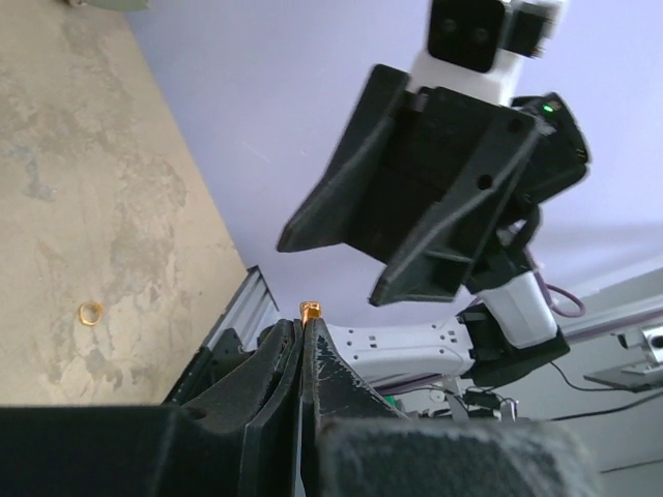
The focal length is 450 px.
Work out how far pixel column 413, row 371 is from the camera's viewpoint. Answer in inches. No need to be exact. Approx. 21 inches
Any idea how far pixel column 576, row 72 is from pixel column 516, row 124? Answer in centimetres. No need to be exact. Approx. 62 centimetres
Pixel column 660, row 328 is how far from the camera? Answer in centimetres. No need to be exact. Approx. 76 centimetres
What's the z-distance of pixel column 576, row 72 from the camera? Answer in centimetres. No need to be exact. Approx. 71 centimetres
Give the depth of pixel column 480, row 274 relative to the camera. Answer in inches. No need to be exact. Approx. 14 inches
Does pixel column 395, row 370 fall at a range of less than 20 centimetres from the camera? No
